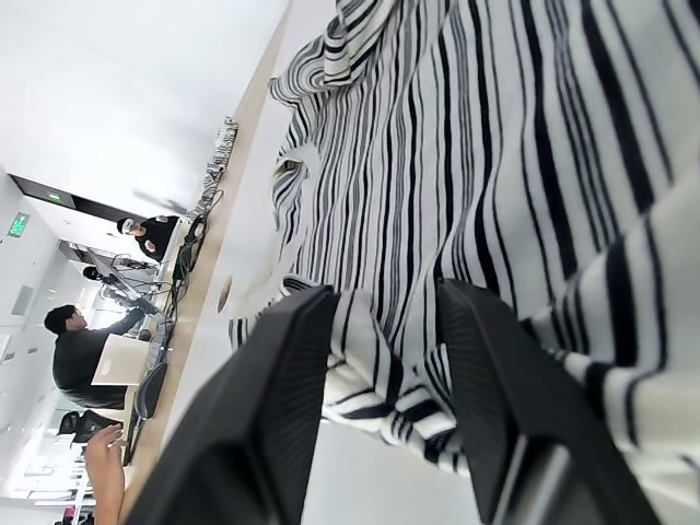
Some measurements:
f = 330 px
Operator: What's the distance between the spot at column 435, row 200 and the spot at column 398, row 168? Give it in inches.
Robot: 1.4 inches
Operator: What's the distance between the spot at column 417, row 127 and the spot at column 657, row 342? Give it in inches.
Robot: 4.9 inches
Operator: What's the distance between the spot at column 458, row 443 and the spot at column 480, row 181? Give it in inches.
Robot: 3.2 inches
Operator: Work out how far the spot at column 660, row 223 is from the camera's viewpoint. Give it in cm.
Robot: 6.3 centimetres
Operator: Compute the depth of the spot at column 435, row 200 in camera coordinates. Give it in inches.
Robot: 5.0 inches
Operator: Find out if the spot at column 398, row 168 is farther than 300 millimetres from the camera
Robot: no
